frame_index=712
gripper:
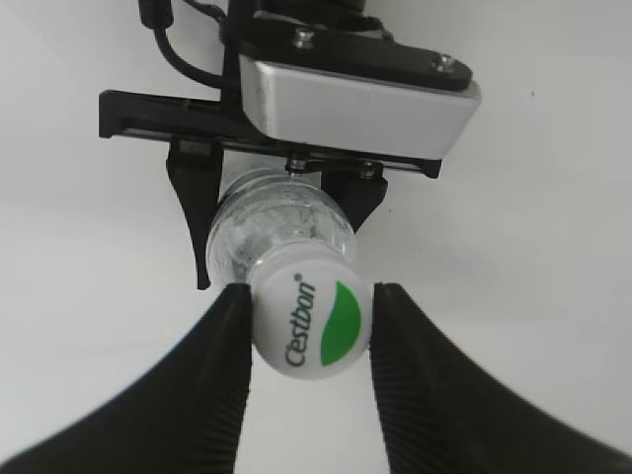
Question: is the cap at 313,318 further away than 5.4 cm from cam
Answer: yes

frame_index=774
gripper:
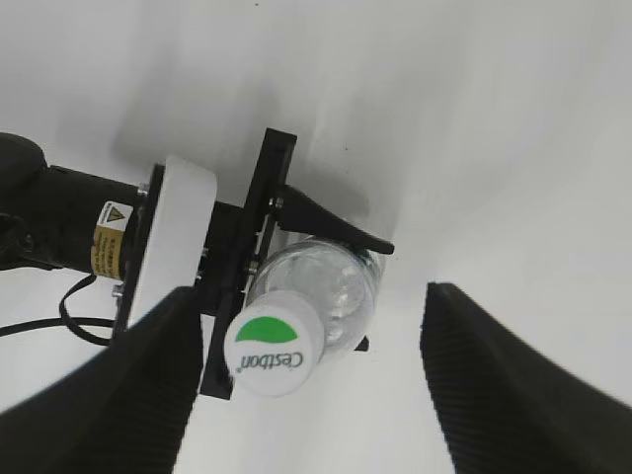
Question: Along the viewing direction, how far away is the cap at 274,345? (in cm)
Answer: I'd estimate 15 cm.

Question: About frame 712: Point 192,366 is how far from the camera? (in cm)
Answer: Roughly 8 cm.

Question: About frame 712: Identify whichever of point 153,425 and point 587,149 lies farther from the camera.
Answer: point 587,149

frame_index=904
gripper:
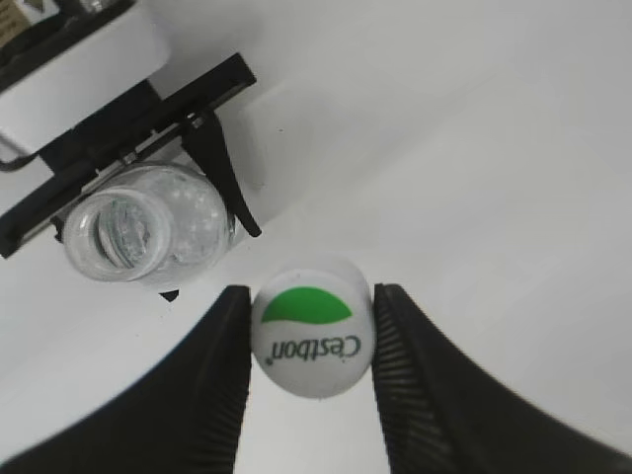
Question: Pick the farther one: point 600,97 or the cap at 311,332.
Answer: Point 600,97 is deeper.

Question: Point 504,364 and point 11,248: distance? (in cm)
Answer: It comes to 30 cm.

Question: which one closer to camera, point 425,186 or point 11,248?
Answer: Point 11,248 is closer.

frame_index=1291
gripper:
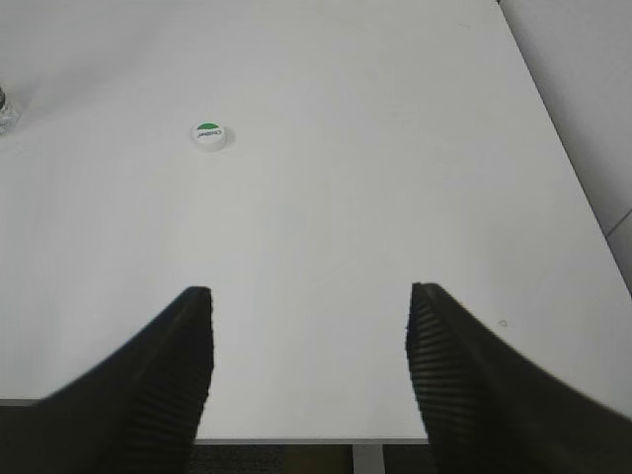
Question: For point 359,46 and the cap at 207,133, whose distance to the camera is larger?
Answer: I'd go with point 359,46.

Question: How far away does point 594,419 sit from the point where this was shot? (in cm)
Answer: About 7 cm.

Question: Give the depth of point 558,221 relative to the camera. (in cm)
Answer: 47 cm, roughly.

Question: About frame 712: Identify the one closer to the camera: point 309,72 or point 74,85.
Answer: Point 309,72 is closer to the camera.

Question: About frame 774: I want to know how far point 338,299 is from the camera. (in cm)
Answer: Roughly 21 cm.

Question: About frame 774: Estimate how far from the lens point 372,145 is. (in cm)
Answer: It's about 32 cm away.

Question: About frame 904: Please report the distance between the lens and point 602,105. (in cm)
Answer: 34 cm or so.

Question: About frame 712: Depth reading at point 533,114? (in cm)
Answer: It's roughly 31 cm from the lens.

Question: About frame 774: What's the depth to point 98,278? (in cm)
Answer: Maybe 35 cm.

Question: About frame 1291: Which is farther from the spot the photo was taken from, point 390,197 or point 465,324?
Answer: Point 390,197, it's more distant.

